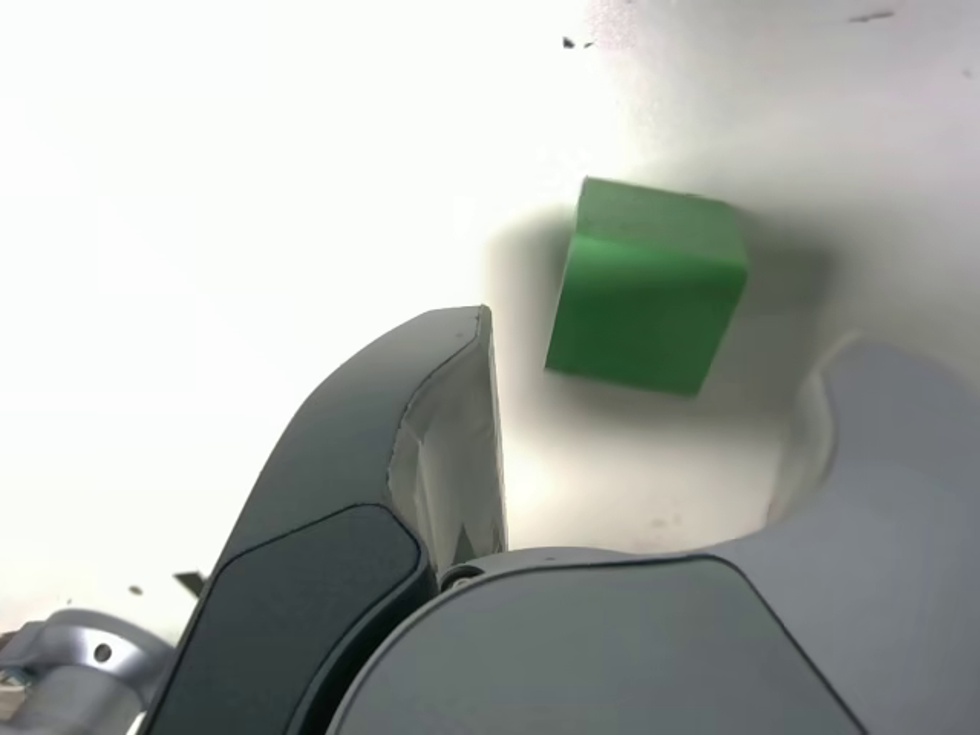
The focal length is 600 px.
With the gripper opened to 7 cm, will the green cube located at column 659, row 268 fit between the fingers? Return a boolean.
true
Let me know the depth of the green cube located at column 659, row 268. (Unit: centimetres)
13.4 cm
